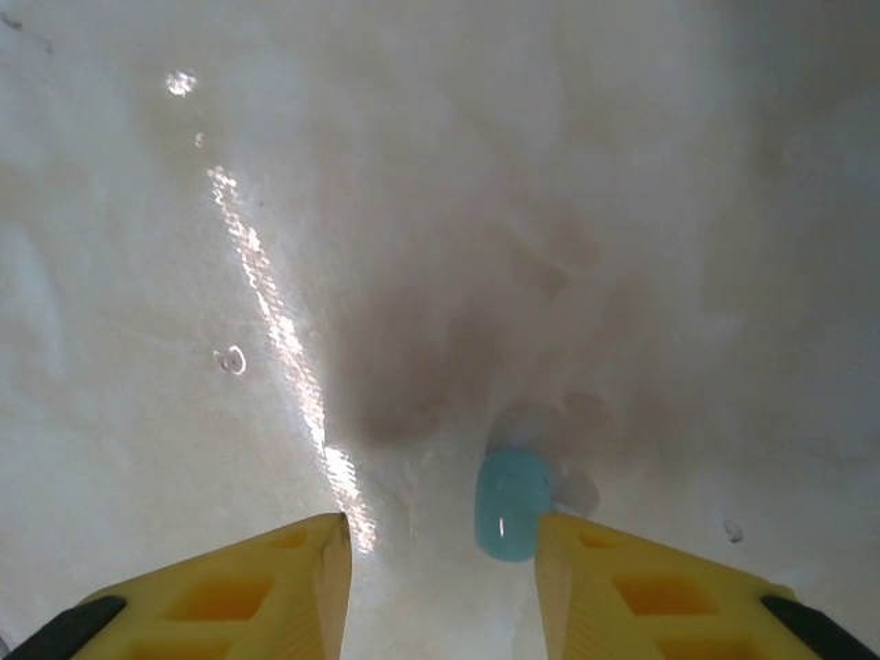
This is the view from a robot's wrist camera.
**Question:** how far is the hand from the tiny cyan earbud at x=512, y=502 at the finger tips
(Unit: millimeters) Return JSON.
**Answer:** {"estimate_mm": 14}

